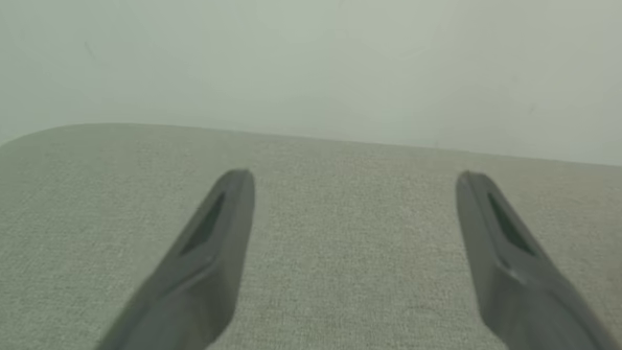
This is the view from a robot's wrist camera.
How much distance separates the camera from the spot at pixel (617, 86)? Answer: About 0.647 m.
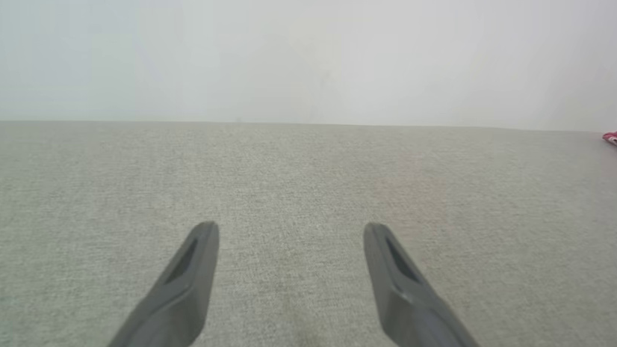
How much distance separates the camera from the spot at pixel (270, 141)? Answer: About 0.302 m.
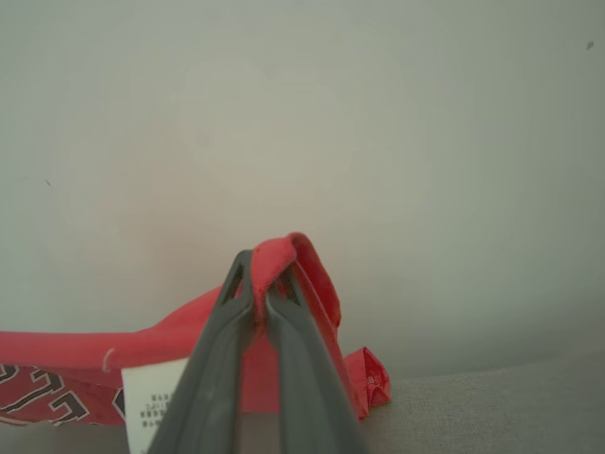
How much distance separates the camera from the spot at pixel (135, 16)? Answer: About 0.291 m.
